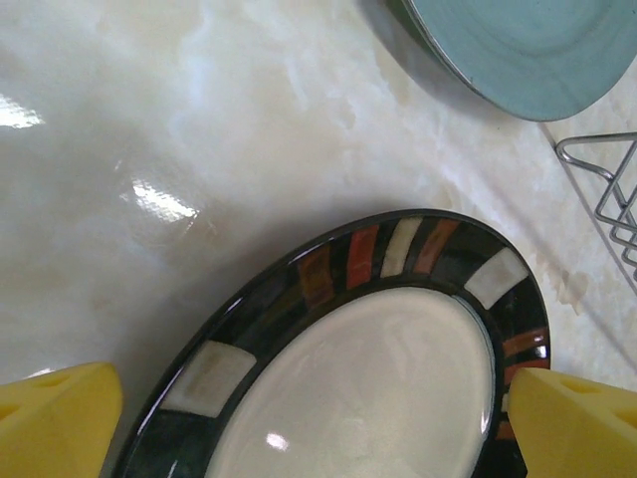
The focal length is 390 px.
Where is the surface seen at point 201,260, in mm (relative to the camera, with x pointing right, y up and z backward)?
(-37, -6, -132)

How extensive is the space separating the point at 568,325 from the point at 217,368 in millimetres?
259

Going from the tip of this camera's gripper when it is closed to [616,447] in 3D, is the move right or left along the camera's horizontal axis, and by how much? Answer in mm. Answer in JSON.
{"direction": "right", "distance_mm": 49}

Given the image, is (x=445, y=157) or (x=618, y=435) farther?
(x=445, y=157)

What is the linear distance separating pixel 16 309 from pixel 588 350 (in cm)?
35.2

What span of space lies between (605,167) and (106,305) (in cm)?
30.2

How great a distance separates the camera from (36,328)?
111 millimetres

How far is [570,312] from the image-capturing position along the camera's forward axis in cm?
27.0

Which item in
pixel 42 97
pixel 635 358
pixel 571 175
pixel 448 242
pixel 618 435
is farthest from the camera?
pixel 635 358

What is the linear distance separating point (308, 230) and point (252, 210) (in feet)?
0.080

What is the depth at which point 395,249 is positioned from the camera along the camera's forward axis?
14.8 cm

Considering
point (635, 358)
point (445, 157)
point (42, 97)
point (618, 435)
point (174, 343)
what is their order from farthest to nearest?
point (635, 358), point (445, 157), point (174, 343), point (42, 97), point (618, 435)

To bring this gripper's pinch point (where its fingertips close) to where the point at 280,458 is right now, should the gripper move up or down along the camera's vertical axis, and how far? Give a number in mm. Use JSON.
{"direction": "down", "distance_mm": 51}

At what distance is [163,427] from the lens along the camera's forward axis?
0.111 m

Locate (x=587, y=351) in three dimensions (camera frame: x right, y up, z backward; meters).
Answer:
(0.208, -0.082, -0.293)

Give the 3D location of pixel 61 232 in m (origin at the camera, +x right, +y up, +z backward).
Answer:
(-0.071, 0.003, -0.110)

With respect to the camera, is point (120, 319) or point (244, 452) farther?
point (244, 452)

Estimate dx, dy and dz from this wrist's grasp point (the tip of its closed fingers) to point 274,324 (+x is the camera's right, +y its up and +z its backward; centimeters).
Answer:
(-1.3, 0.7, -3.5)

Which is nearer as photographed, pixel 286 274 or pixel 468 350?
pixel 286 274

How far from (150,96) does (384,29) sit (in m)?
0.094

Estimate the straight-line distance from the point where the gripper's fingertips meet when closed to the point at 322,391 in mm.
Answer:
70

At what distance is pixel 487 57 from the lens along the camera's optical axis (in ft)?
0.521

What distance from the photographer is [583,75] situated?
19.3 cm

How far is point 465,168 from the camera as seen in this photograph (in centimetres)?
19.0

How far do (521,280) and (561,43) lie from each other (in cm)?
11.8

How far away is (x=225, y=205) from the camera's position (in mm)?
133

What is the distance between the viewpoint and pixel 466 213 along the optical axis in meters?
0.196
